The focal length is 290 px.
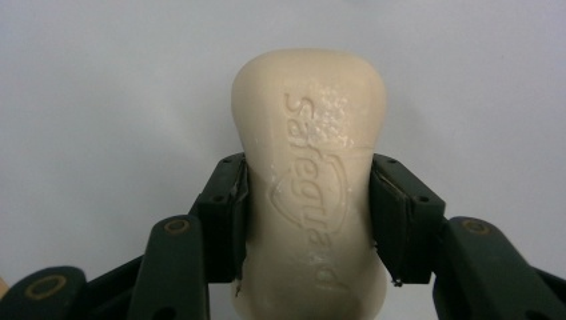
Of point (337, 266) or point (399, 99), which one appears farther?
point (399, 99)

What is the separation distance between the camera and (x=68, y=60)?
0.499 feet

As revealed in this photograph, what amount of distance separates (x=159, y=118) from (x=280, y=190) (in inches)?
4.00

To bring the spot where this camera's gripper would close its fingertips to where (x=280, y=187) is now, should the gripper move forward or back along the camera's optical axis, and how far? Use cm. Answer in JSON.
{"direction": "back", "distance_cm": 3.0}

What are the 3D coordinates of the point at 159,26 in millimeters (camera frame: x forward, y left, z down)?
(156, 66, -73)

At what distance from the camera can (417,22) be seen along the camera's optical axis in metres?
0.166

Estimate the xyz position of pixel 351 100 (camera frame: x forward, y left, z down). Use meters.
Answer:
(0.084, -0.020, -0.017)

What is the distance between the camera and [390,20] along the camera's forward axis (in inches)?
6.50

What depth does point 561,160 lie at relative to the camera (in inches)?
6.64

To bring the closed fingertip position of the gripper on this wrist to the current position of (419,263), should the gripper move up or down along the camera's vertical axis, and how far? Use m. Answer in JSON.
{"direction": "down", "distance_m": 0.018}

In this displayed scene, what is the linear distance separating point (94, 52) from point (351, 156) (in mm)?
150

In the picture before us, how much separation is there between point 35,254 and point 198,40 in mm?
139

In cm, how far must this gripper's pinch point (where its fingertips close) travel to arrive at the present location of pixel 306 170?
3.1

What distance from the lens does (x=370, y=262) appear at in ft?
0.283

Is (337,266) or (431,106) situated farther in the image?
(431,106)

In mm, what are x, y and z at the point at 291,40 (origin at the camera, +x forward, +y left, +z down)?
(160, -5, -67)

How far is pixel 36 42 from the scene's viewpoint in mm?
152

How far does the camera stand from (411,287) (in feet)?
0.519

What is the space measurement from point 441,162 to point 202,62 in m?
0.144

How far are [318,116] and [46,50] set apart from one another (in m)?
0.159

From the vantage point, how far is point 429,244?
0.072 m

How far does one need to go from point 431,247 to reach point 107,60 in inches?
6.75

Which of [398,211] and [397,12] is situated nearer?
[398,211]

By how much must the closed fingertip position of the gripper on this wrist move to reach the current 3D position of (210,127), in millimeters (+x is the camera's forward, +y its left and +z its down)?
(43, 47, -26)

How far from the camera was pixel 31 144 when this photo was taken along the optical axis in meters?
0.149
